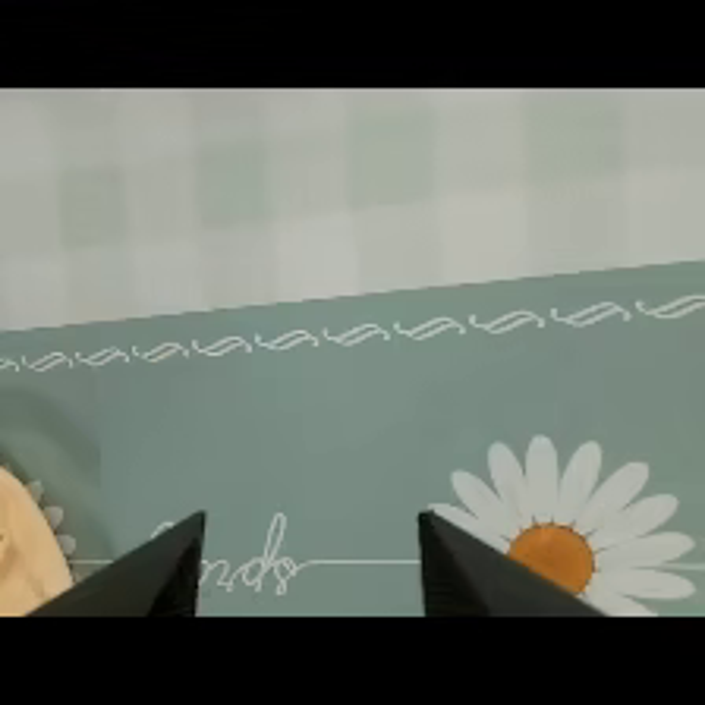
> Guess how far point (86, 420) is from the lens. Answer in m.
About 0.398 m.
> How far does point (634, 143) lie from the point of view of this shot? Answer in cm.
About 30.7 cm.
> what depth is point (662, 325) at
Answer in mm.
About 313 mm.
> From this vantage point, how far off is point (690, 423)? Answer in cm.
About 31.5 cm.
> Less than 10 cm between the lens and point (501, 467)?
No.
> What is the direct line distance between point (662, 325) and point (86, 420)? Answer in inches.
About 11.5 in.
